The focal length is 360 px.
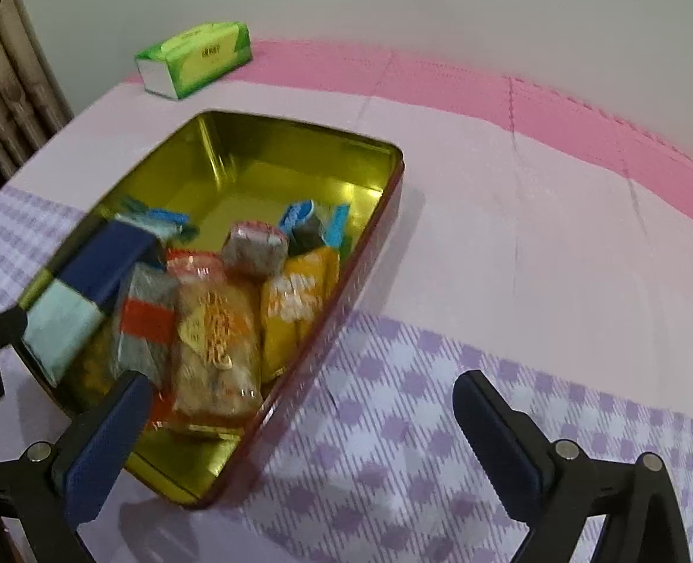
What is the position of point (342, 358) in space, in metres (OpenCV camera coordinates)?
(-0.002, 0.043, 0.201)

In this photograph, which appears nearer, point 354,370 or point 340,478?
point 340,478

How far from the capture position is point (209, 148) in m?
0.283

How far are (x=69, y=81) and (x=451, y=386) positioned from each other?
1.085 metres

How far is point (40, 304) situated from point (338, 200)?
22.1 centimetres

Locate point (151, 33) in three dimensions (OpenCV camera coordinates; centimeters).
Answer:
(-35.5, -47.4, 49.5)

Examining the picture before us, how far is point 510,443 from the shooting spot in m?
0.075

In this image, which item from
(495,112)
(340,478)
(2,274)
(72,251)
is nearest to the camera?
(340,478)

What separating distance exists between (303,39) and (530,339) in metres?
0.500

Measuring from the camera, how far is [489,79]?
38.8 cm

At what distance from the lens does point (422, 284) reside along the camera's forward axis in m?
0.226

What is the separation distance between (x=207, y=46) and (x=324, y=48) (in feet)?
0.547

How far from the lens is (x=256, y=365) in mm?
169

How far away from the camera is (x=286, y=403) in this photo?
0.502ft

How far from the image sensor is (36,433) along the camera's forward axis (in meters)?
0.157

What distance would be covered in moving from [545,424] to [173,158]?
12.49 inches

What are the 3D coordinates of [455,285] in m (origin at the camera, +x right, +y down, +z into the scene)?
(0.070, 0.003, 0.225)

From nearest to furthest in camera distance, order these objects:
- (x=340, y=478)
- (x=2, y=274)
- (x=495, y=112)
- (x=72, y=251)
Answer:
(x=340, y=478) < (x=72, y=251) < (x=2, y=274) < (x=495, y=112)

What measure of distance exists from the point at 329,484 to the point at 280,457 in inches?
1.14

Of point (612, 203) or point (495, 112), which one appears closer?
point (612, 203)

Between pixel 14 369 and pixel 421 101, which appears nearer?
pixel 14 369

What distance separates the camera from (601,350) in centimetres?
19.6

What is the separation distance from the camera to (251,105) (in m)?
0.353
